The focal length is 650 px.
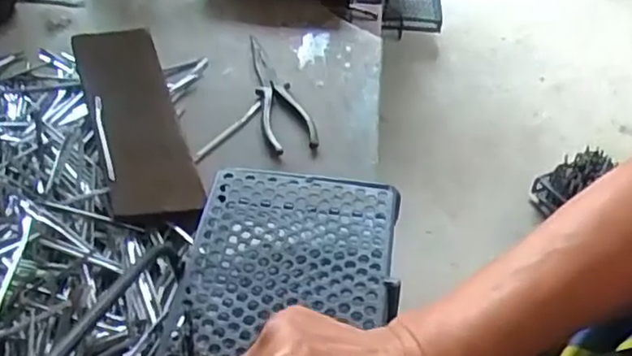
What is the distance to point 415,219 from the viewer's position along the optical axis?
1245 millimetres

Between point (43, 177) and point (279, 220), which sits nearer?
point (279, 220)

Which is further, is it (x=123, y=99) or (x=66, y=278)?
(x=123, y=99)

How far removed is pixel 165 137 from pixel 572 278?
420 millimetres

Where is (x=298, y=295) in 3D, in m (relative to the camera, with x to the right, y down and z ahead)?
(-0.012, 0.081, 0.451)

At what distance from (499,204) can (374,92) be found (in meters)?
0.675

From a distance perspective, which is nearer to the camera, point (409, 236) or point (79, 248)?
point (79, 248)

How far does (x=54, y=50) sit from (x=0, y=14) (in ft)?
0.357

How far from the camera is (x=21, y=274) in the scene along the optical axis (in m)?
0.507

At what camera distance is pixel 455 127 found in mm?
1409

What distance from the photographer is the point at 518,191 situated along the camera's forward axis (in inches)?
51.63

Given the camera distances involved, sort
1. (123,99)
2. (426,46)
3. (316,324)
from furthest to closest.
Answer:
(426,46)
(123,99)
(316,324)

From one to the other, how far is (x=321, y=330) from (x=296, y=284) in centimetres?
13.1

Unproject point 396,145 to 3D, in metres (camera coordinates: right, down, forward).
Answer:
(0.166, -0.067, 1.356)

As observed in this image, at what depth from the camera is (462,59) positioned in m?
1.497

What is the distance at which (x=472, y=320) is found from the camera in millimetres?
330

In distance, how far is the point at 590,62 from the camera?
1.559m

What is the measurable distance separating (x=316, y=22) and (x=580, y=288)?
1.780ft

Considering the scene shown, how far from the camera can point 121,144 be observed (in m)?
0.614

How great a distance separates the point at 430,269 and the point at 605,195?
2.654ft

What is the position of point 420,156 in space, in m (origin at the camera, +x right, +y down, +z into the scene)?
(0.215, -0.044, 1.344)

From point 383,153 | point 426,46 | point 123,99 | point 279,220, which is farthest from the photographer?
point 426,46

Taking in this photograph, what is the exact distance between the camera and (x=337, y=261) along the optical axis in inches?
18.51
